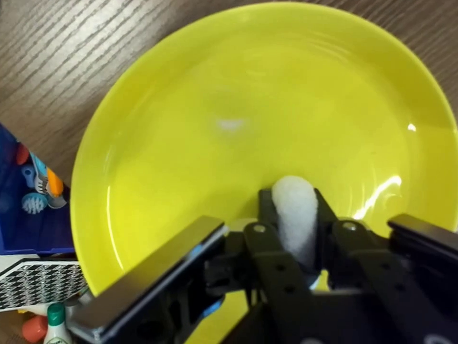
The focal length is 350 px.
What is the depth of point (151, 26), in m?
0.152
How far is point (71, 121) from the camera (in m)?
0.159
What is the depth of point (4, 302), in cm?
59.4
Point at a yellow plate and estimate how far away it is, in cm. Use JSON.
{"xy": [231, 81], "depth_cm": 15.9}
